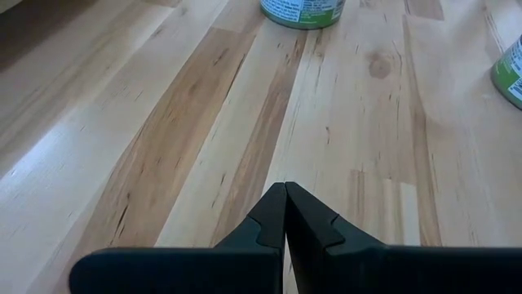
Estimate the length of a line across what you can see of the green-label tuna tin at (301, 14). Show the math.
Physical span ≈ 6.8 cm
Opposite edges: (267, 14), (340, 14)
Span in the image = 340 - 267 = 73 px
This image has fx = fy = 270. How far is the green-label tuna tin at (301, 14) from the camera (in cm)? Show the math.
Depth = focal length · physical span / span in the image = 270 · 6.8 / 73 = 25.2 cm
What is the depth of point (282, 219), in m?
0.07
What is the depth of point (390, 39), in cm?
24.3
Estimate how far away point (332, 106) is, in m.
0.19
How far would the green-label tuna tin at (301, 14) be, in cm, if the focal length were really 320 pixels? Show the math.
Depth = focal length · physical span / span in the image = 320 · 6.8 / 73 = 29.8 cm
